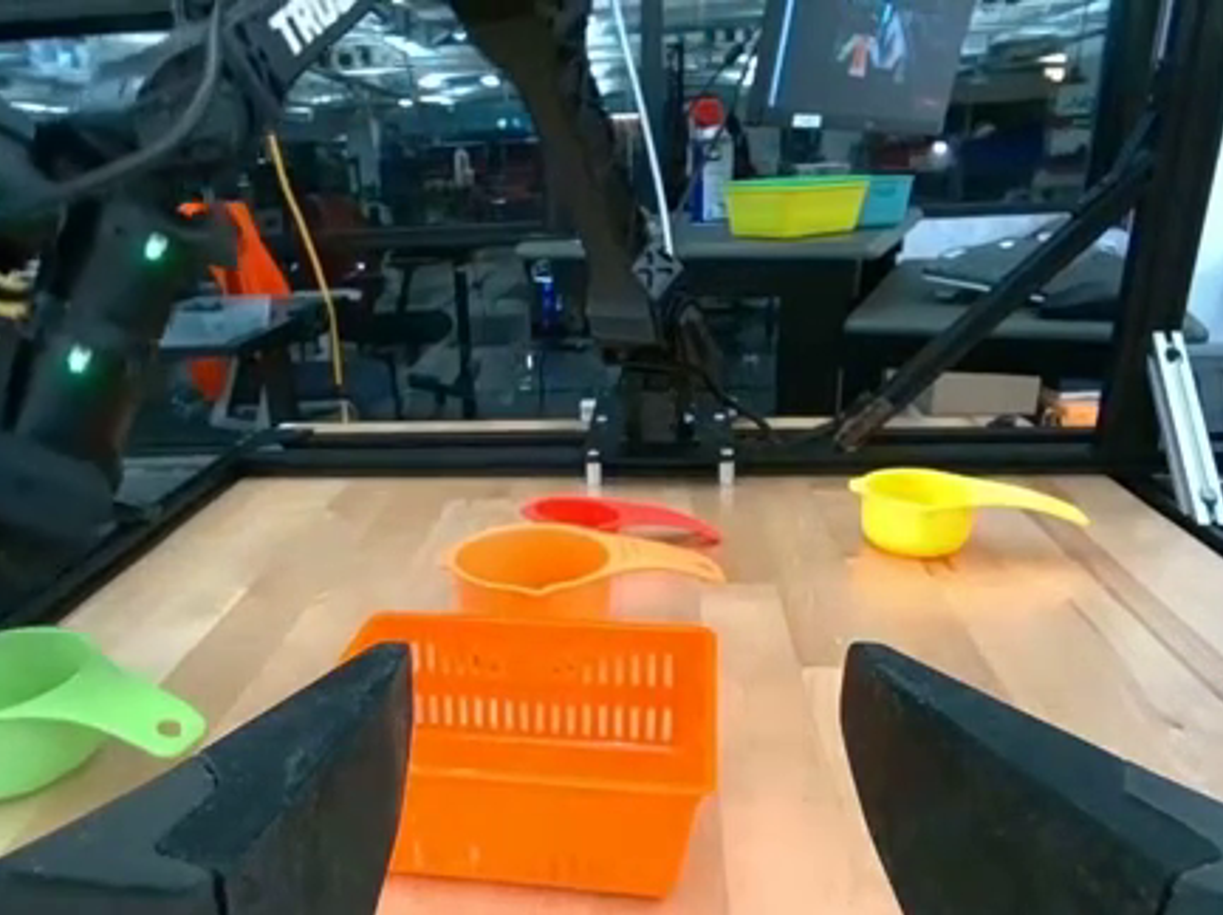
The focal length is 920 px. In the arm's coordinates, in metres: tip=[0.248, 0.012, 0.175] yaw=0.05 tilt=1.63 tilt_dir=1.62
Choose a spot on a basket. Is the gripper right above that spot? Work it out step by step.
Basket: pixel (566, 707)
Where the gripper would land: below the picture
Gap right in the picture ≈ -0.004 m
Gap up in the picture ≈ 0.264 m
Picture right, in the arm's axes = (cos(yaw), sin(yaw)) = (cos(0.05), sin(0.05)) = (0.999, 0.050)
Picture up, in the arm's axes = (-sin(yaw), cos(yaw)) = (-0.050, 0.999)
Move = gap right × picture right + gap up × picture up = -0.004 × (0.999, 0.050) + 0.264 × (-0.050, 0.999) = (-0.017, 0.264) m
New position = tip + move = (0.248, 0.012) + (-0.017, 0.264) = (0.231, 0.276) m
Length of the move = √((-0.017)² + 0.264²) = 0.265 m
Lined up (within 0.02 m)? 0.265 ≥ 0.02, so no
